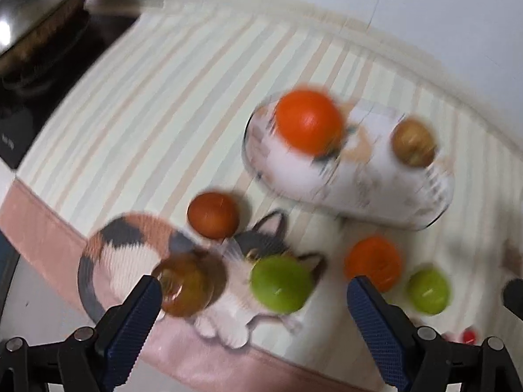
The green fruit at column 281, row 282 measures 5.9 centimetres across.
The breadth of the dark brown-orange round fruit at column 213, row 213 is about 5.1 centimetres.
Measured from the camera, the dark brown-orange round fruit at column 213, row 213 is 25.4 centimetres away.
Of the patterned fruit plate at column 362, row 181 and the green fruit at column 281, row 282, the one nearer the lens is the green fruit.
